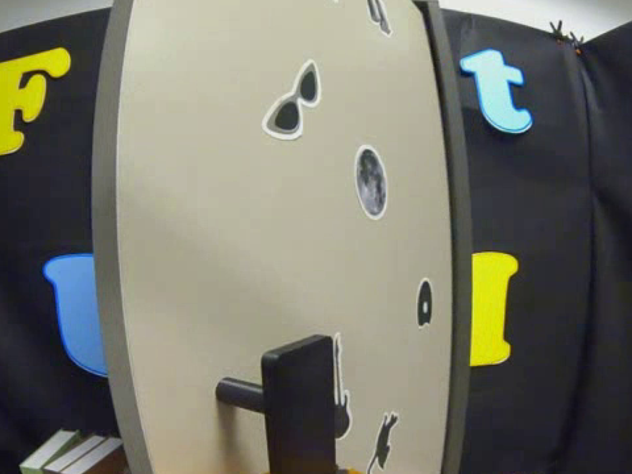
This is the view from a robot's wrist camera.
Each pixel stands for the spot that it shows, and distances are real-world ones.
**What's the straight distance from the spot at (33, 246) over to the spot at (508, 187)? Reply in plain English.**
Around 95.7 centimetres.

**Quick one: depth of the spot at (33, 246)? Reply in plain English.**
Around 69.9 centimetres.

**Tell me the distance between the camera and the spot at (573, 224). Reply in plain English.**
Somewhere near 85.5 centimetres.

